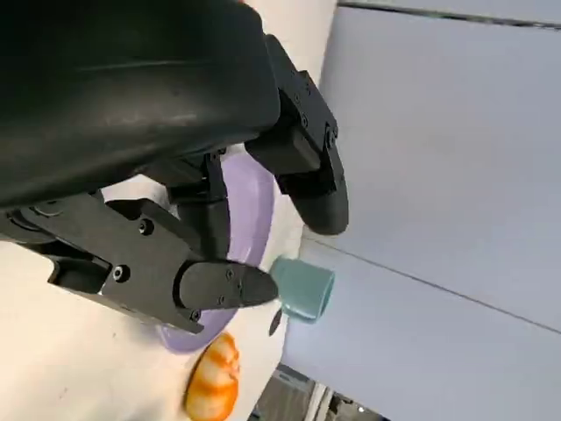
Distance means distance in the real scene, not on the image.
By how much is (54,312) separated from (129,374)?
11.4 cm

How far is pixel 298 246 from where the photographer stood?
2.181 ft

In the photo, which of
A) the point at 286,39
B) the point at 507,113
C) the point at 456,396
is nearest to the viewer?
the point at 286,39

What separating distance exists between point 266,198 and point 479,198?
0.317m

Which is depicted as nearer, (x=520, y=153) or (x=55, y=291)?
(x=55, y=291)

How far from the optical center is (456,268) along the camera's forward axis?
54.5cm

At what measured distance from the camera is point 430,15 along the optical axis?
0.433 meters

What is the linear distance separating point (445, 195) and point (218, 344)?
38.1 cm

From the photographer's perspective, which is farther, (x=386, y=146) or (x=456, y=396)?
(x=456, y=396)

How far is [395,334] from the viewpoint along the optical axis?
64.7 cm

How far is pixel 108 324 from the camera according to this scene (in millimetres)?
239

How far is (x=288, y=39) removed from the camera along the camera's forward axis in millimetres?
377

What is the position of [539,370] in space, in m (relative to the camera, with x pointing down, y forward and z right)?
(0.252, 0.540, 0.403)

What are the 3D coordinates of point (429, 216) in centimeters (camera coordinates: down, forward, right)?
(0.7, 53.4, 22.4)

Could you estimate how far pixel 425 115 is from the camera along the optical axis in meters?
0.483

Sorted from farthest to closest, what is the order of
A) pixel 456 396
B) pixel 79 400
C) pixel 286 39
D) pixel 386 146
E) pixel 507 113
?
pixel 456 396 > pixel 386 146 > pixel 507 113 > pixel 286 39 > pixel 79 400

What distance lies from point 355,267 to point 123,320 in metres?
0.456

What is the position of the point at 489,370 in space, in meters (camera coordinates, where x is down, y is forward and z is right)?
(0.271, 0.581, 0.348)

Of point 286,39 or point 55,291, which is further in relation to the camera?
point 286,39

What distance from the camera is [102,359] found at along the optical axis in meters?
0.244

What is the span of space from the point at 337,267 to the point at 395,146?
0.834 feet

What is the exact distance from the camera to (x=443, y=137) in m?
0.484

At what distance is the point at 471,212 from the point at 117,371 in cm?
48.3
